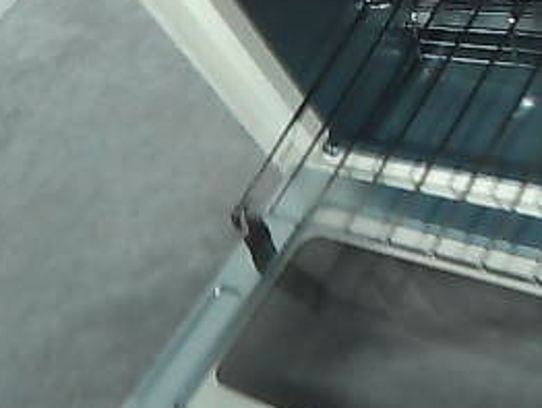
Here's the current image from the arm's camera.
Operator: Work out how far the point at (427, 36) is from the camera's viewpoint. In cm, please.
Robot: 50.4 centimetres
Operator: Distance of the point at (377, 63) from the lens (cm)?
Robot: 49.6 centimetres
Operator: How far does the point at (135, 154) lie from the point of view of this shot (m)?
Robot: 0.655 metres
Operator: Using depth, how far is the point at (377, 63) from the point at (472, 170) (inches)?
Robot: 3.7 inches
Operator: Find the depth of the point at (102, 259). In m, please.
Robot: 0.599 metres
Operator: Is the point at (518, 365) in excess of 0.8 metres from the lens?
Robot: no
